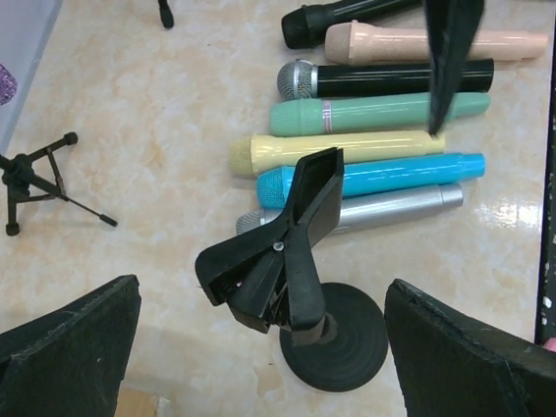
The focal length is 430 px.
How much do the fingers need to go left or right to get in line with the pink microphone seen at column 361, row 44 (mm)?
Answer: 118 millimetres right, more or less.
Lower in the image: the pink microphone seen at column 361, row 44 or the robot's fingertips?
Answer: The robot's fingertips are lower in the image.
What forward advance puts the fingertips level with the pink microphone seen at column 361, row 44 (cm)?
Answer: About 39.4 centimetres along the axis.
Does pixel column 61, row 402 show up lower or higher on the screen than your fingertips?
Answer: In the photo, pixel column 61, row 402 appears lower than the fingertips.
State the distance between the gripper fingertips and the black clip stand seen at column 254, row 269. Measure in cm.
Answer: Looks like 1.0 centimetres.
